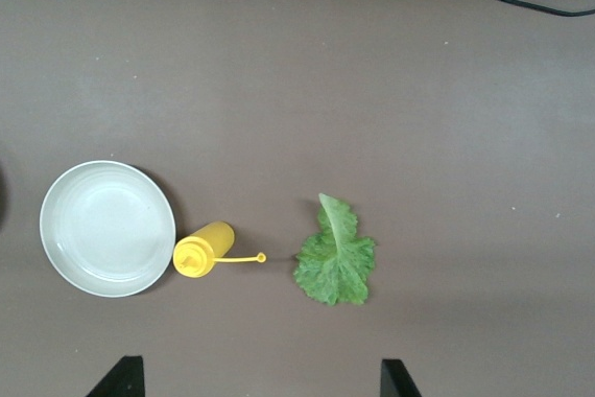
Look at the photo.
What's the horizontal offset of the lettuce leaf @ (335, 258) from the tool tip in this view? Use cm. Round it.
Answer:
right 8
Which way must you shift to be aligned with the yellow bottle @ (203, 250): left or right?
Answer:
left
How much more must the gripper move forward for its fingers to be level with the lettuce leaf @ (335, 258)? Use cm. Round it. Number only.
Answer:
41
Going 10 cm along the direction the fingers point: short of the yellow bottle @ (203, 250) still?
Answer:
yes
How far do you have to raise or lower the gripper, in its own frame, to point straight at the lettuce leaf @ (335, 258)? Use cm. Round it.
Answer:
down 4
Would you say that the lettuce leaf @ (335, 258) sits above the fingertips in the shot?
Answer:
yes
